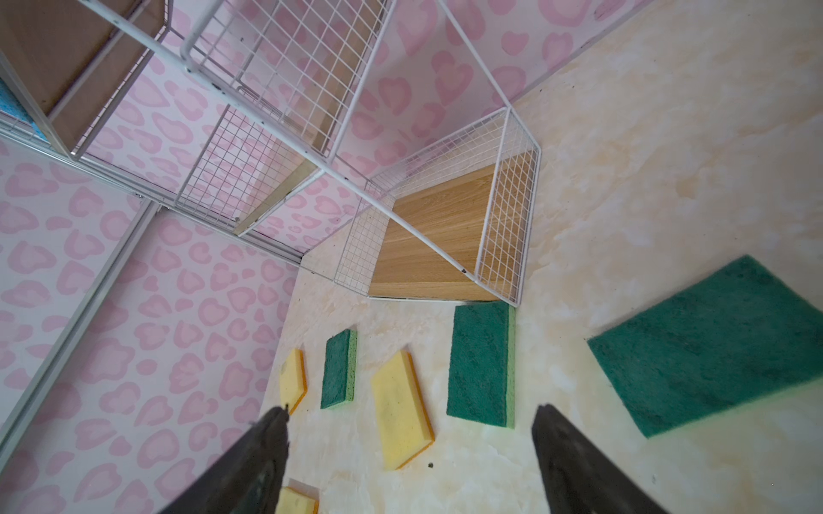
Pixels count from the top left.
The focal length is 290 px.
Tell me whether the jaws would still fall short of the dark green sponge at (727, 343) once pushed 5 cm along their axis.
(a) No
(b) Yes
b
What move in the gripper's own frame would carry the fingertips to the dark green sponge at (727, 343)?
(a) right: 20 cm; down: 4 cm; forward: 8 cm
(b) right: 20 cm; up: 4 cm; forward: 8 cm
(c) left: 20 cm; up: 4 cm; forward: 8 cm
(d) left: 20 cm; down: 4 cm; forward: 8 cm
a
